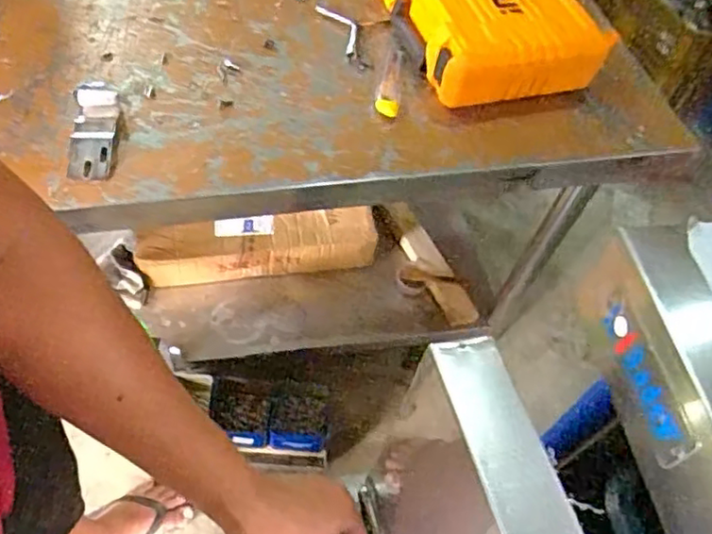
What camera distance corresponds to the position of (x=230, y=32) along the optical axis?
98.3 cm

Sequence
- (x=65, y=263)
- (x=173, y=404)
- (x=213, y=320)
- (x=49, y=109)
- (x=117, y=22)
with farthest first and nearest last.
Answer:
(x=213, y=320) > (x=117, y=22) > (x=49, y=109) > (x=173, y=404) > (x=65, y=263)

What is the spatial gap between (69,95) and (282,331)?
0.734 meters

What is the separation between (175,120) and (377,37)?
0.364m

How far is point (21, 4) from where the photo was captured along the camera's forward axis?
0.976m

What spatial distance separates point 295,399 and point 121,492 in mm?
430

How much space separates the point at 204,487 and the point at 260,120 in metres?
0.582

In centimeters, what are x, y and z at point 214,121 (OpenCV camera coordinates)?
(-20.0, -20.6, 86.2)

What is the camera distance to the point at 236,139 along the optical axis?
2.781 ft

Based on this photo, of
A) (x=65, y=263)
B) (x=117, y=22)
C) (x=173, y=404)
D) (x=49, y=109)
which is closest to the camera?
(x=65, y=263)

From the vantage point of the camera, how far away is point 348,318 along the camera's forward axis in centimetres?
144.3

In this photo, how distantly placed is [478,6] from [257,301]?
0.802 metres

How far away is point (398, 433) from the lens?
1358mm

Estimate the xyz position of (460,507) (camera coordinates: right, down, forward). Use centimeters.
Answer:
(19.8, 47.5, 131.7)

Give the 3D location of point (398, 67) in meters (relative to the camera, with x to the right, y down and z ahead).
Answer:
(0.060, -0.299, 0.952)

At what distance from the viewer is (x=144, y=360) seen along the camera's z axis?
388 millimetres

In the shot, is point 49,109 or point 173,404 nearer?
point 173,404

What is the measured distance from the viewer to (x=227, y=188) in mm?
805

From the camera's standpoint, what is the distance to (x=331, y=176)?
83.5 cm

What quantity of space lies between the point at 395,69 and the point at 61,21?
1.795ft

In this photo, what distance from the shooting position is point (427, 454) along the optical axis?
135.0cm

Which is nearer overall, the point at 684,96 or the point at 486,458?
the point at 486,458

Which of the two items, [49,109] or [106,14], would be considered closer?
[49,109]
